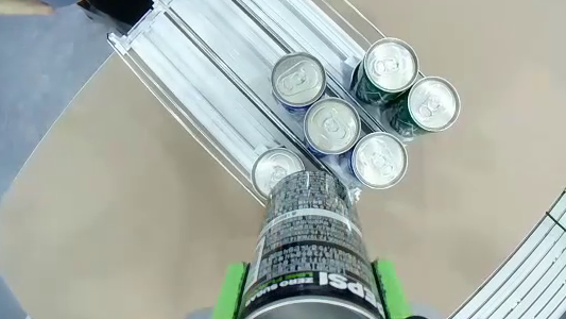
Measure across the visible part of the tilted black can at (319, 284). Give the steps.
Physical size ≈ 4.3 cm
Edge pixels: (245, 284), (377, 284)
Size in pixels = 377 - 245 = 132 px
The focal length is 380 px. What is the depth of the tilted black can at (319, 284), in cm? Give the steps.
Depth = focal length * physical size / size in pixels = 380 * 4.3 / 132 = 12.4 cm
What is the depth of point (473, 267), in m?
0.486
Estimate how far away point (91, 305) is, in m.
0.482
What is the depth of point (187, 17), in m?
0.476
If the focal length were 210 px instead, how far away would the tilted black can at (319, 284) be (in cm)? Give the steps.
Depth = focal length * physical size / size in pixels = 210 * 4.3 / 132 = 6.8 cm
